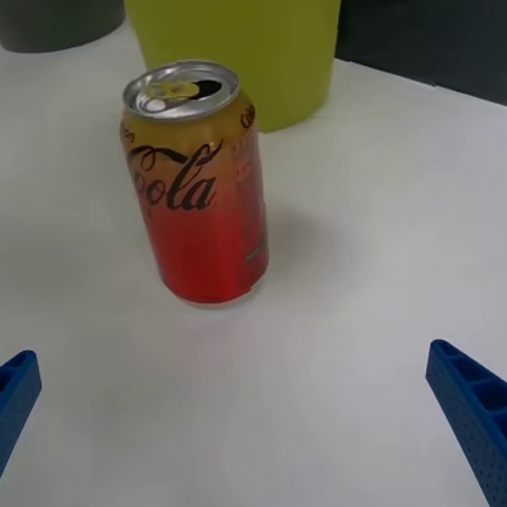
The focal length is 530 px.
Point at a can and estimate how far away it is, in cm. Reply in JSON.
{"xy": [197, 185], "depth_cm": 24.4}
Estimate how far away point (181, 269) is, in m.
0.29
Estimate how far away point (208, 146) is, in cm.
23.4
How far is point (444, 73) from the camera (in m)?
1.95
